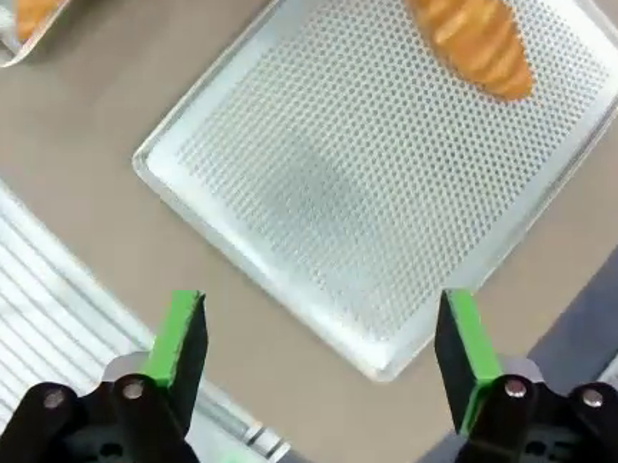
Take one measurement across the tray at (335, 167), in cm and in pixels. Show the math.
Physical size ≈ 31.0 cm
Edge pixels: (273, 1), (525, 229)
Size in the image = sqrt((525 - 273)^2 + (229 - 1)^2) = 340 px
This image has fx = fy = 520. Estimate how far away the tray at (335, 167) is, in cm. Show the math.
Depth = focal length * physical size / size in the image = 520 * 31.0 / 340 = 47.4 cm
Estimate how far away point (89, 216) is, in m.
0.447
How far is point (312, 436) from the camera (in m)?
0.459
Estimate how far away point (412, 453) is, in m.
0.466
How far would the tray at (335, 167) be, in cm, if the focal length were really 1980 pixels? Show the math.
Depth = focal length * physical size / size in the image = 1980 * 31.0 / 340 = 180.5 cm
